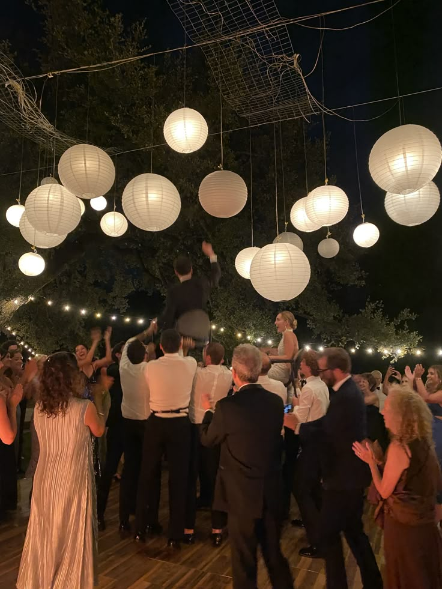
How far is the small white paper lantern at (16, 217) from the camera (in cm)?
486.7
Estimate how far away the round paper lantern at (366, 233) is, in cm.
485.9
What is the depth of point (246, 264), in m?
4.91
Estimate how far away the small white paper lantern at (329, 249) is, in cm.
579.3
